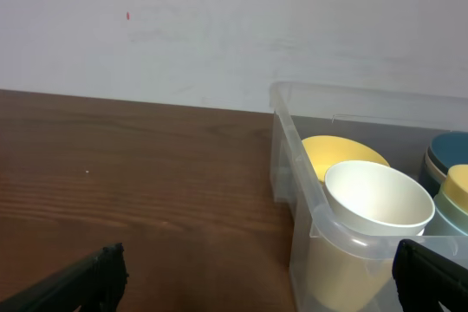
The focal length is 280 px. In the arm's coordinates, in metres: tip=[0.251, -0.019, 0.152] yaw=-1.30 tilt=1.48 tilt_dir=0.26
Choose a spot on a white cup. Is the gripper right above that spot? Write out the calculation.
White cup: at (378, 198)
Where the gripper would land: below the image
Error right in the image ≈ 0.111 m
Error up in the image ≈ 0.117 m
Image right, in the arm's axes = (cos(yaw), sin(yaw)) = (cos(-1.30), sin(-1.30)) = (0.267, -0.964)
Image up, in the arm's axes = (-sin(yaw), cos(yaw)) = (0.964, 0.267)
Move = error right × image right + error up × image up = 0.111 × (0.267, -0.964) + 0.117 × (0.964, 0.267) = (0.142, -0.076) m
Target = tip + move = (0.251, -0.019) + (0.142, -0.076) = (0.393, -0.095) m
Length of the move = √(0.142² + (-0.076)²) = 0.161 m
Lined up (within 0.02 m)? 0.161 ≥ 0.02, so no
